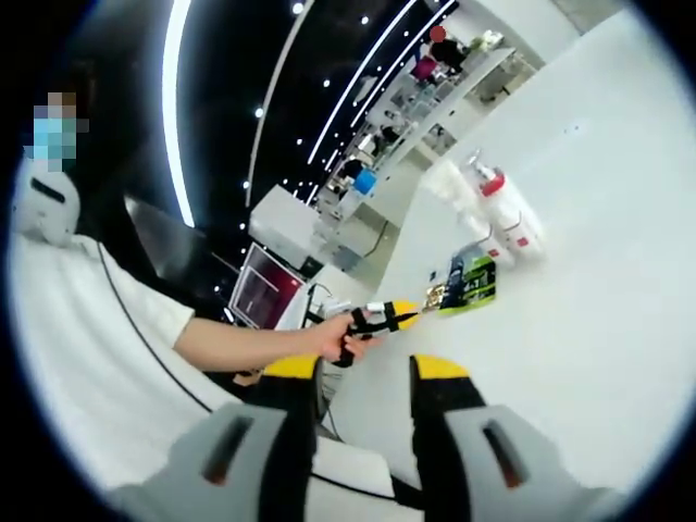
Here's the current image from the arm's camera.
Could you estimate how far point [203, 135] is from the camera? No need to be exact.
Somewhere near 204cm.
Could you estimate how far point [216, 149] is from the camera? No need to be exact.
Somewhere near 246cm.
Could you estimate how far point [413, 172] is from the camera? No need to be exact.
Somewhere near 270cm.
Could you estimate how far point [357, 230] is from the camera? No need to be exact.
Somewhere near 403cm.
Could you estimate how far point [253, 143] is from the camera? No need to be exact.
Somewhere near 302cm.
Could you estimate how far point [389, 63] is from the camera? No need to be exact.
Somewhere near 425cm.
